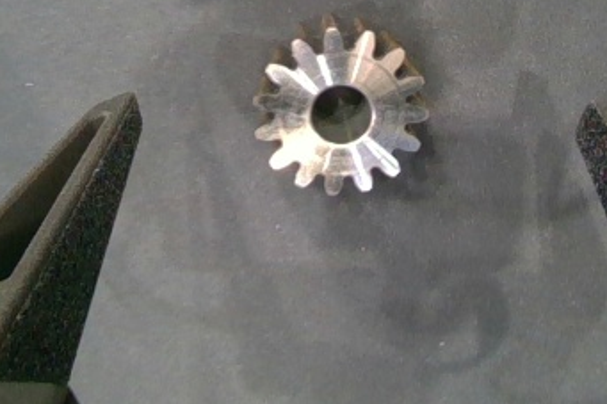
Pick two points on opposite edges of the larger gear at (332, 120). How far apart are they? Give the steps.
Physical size ≈ 3.7 cm
Edge pixels: (297, 162), (393, 48)
Size in pixels = √((393 − 297)² + (162 − 48)²) = 149 px
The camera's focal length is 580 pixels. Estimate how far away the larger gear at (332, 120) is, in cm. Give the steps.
Depth = focal length × physical size / size in pixels = 580 × 3.7 / 149 = 14.4 cm
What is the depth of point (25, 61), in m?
0.162
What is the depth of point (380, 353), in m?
0.198
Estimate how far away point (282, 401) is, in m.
0.204
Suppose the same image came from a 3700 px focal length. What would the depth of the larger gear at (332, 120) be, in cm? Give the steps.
Depth = focal length × physical size / size in pixels = 3700 × 3.7 / 149 = 91.9 cm
